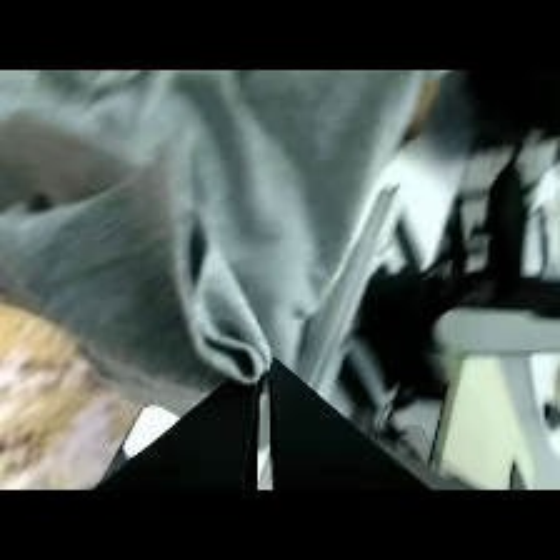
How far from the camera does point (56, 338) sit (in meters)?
0.366

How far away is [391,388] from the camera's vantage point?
0.744m

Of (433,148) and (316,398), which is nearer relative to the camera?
(316,398)

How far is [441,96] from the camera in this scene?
913 millimetres

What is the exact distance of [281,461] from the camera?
132 mm

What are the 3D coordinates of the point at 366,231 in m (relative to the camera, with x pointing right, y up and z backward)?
(0.127, 0.071, -0.727)

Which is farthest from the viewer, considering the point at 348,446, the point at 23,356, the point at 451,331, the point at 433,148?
the point at 433,148

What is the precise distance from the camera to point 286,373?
0.508 ft

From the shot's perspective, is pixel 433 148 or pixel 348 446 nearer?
pixel 348 446

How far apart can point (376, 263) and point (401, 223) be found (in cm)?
9.7

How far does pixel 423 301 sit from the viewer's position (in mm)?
653

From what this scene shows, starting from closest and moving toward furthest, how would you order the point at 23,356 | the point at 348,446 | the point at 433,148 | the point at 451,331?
the point at 348,446 → the point at 23,356 → the point at 451,331 → the point at 433,148

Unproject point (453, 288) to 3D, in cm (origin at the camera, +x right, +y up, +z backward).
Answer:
(20.8, 0.1, -64.7)

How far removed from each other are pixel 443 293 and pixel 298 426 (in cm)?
55.1

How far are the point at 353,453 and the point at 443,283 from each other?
57.0 centimetres

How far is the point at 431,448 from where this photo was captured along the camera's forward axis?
2.779ft

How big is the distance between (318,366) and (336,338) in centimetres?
3.9

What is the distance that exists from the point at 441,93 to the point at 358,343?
46.1cm

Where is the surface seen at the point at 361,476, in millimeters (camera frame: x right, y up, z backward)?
(18, -34, -110)

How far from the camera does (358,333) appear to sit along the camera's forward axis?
2.216ft

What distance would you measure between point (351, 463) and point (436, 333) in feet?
1.847

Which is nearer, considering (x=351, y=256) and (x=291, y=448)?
(x=291, y=448)

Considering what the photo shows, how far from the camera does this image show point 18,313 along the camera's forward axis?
35.1cm
